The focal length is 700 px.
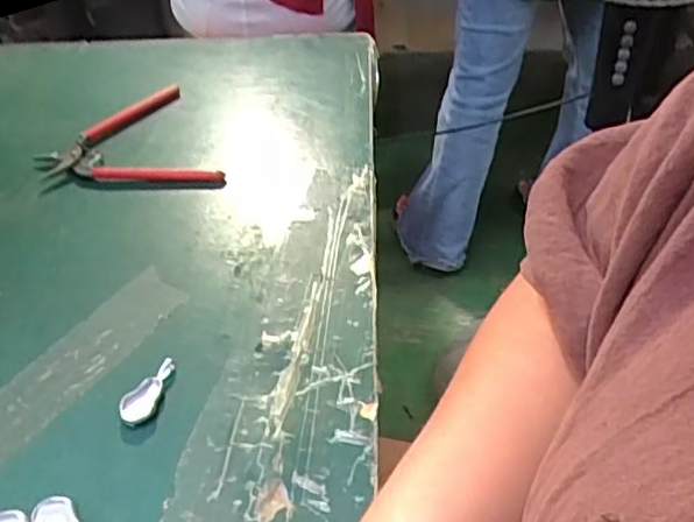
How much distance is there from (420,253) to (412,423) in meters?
0.386

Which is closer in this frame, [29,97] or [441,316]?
[29,97]

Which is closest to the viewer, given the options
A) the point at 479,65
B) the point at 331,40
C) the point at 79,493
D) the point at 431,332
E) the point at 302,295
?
the point at 79,493

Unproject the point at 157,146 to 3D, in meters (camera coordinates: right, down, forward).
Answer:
(-0.151, -0.091, 0.554)

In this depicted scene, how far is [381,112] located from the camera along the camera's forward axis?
1.868 metres

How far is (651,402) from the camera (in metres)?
0.182

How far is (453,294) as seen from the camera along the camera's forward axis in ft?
4.981

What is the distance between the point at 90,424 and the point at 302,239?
175mm

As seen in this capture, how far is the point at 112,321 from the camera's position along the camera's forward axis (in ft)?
1.355

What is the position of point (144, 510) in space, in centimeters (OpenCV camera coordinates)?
(-9.3, 11.5, 32.0)

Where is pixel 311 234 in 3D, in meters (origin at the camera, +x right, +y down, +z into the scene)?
(-0.024, -0.017, 0.464)

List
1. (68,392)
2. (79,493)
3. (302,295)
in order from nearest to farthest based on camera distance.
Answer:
(79,493) → (68,392) → (302,295)

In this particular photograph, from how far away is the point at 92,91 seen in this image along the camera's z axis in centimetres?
61.0

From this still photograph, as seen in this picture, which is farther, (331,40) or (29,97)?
(331,40)

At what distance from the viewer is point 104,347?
39.5cm

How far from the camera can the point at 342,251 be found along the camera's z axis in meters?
0.454

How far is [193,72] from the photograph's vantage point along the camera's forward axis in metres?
0.634

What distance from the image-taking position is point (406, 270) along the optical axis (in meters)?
1.535

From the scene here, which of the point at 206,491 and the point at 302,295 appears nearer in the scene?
the point at 206,491

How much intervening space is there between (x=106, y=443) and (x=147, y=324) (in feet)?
0.268

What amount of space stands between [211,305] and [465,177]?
100.0cm

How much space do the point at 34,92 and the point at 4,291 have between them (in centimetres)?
24.4

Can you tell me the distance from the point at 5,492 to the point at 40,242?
0.189 m
